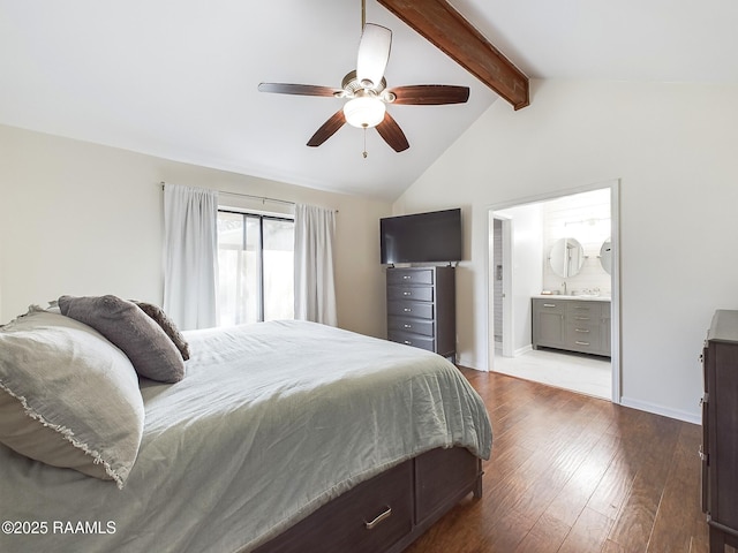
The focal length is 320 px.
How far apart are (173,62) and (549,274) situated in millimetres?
5355

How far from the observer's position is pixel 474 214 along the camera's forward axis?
3.80 metres

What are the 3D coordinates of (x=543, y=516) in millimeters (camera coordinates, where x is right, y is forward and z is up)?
(853, 1542, -1174)

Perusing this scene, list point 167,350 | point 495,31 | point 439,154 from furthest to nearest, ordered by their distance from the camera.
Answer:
point 439,154 → point 495,31 → point 167,350

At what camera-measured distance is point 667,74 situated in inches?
92.8

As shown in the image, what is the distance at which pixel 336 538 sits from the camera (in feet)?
3.57

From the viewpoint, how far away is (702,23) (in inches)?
67.6

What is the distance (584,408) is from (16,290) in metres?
4.53

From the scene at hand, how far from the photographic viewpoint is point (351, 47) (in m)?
2.44

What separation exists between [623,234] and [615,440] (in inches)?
66.4

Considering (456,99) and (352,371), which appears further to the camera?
(456,99)

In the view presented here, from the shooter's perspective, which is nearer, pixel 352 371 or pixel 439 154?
pixel 352 371

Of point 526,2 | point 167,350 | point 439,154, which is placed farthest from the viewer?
point 439,154

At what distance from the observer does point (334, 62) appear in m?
2.52

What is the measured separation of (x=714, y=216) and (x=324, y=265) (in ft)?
11.6

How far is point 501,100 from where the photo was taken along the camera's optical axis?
3527mm

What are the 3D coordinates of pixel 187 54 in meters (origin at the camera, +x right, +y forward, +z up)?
(-1.24, 2.16, 1.52)

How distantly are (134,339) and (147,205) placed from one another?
7.01 ft

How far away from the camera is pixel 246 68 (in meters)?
2.37

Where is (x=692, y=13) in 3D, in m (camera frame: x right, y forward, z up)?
(1.72, 1.68, 1.40)

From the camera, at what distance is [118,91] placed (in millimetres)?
2275

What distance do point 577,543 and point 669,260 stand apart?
229 centimetres

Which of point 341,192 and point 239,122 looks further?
point 341,192
